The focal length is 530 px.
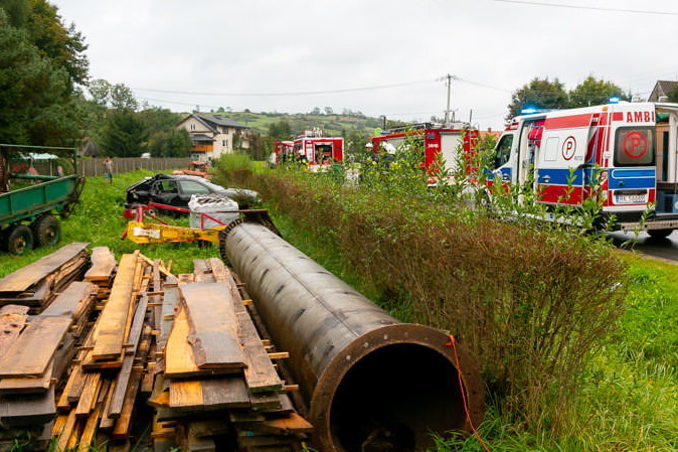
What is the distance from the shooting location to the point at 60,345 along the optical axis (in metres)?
4.45

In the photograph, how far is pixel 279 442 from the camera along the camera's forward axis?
3207mm

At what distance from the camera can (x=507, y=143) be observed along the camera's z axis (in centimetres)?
1163

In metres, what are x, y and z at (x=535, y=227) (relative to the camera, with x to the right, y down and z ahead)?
(1.41, 0.01, 3.69)

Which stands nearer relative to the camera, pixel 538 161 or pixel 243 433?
pixel 243 433

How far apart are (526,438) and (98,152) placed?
6640cm

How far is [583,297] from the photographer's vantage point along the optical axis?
323 centimetres

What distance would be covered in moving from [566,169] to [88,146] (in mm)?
66535

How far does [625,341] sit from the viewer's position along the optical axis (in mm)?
5139

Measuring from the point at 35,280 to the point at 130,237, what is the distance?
16.1 ft

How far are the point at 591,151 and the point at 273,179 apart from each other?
839 cm

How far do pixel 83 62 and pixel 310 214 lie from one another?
34524 millimetres

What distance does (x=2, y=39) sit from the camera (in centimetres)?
2267

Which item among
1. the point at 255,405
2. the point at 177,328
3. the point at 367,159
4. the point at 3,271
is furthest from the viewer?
the point at 3,271

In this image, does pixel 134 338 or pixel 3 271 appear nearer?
pixel 134 338

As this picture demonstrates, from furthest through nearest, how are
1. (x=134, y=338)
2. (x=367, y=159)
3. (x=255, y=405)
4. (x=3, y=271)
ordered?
1. (x=3, y=271)
2. (x=367, y=159)
3. (x=134, y=338)
4. (x=255, y=405)

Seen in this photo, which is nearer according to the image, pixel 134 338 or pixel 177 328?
pixel 177 328

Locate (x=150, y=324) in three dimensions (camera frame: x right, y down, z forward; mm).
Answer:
(-1887, 991, 5359)

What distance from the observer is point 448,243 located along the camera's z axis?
3.95 metres

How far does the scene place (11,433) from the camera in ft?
10.4

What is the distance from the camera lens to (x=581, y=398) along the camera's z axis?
3.49 m

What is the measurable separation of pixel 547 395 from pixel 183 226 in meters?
12.2

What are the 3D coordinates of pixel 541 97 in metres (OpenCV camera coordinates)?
(21.08, -13.37, 53.79)
